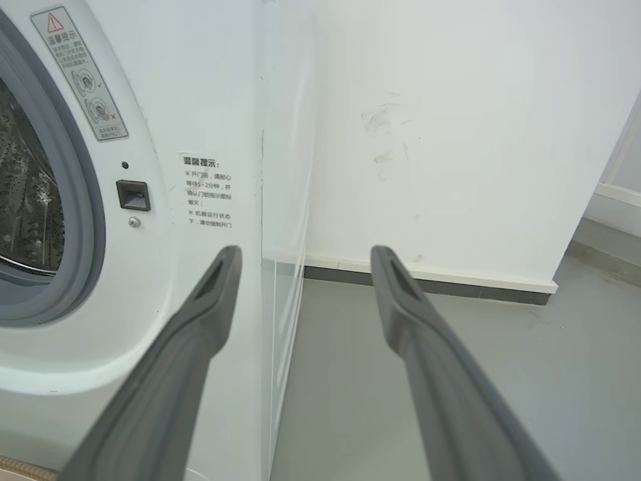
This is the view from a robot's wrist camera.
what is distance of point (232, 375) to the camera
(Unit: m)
Roughly 0.298m.
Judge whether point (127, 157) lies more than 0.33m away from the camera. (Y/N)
N
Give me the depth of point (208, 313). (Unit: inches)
About 3.2in.
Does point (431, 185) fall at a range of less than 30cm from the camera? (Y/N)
N
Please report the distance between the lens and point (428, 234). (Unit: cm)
About 89.0cm.
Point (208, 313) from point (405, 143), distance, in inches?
Straight line: 30.9in.
